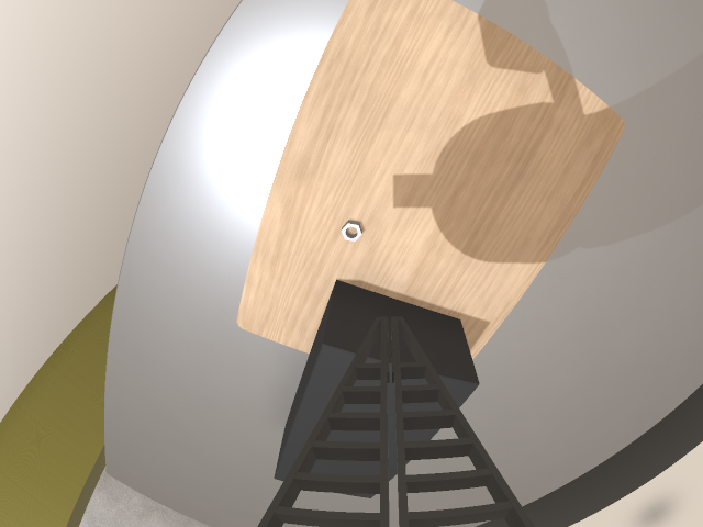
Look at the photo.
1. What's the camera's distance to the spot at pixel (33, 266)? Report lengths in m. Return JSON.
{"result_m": 0.521}
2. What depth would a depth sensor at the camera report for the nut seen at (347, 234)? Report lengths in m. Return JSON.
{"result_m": 0.236}
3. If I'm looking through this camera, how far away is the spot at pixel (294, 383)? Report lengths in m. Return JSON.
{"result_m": 0.323}
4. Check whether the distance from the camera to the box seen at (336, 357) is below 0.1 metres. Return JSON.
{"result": false}
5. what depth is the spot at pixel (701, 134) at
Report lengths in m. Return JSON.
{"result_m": 0.159}
